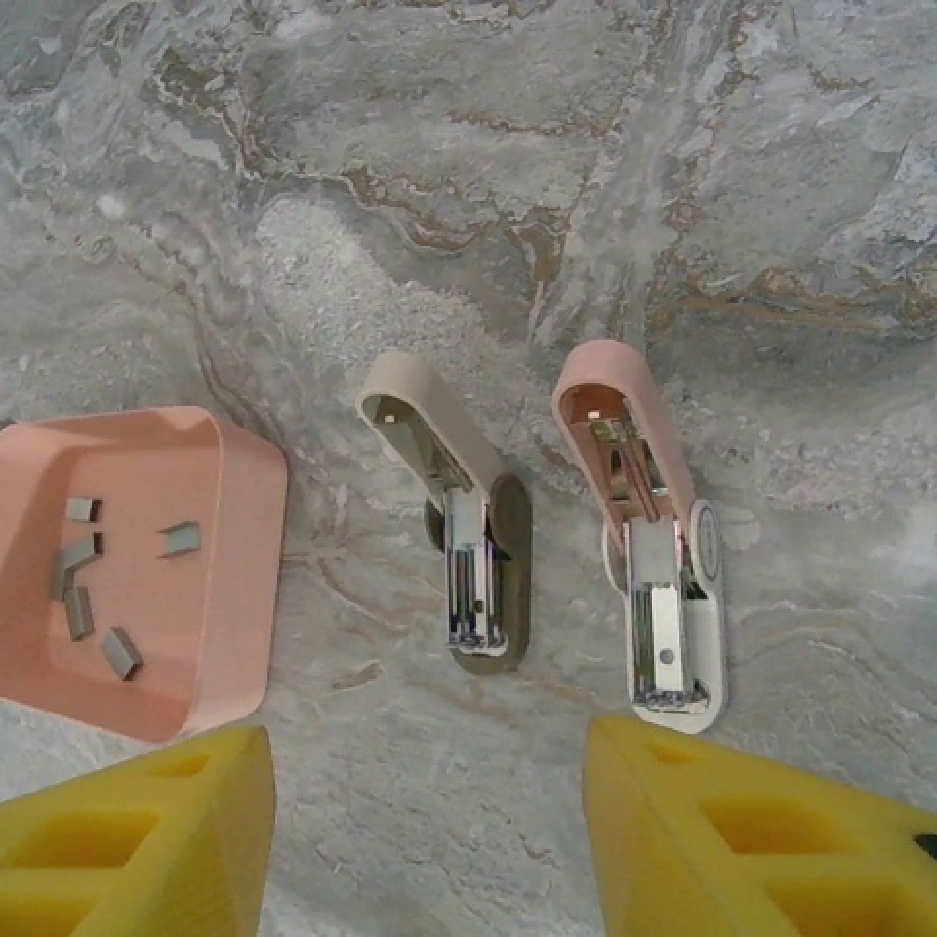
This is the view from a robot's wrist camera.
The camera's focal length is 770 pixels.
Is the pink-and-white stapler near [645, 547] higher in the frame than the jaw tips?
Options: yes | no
yes
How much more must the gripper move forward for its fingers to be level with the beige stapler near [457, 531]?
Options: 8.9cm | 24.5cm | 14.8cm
14.8cm
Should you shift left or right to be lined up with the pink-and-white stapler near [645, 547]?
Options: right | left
right
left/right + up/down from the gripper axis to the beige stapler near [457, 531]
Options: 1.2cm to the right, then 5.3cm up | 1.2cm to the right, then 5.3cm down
1.2cm to the right, then 5.3cm down
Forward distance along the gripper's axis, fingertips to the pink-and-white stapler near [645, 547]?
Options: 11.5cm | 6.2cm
11.5cm
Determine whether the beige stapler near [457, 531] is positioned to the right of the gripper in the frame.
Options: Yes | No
Yes
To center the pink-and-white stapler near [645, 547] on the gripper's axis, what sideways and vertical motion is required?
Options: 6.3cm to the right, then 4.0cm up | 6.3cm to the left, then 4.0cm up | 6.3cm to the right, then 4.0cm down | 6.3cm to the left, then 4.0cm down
6.3cm to the right, then 4.0cm down
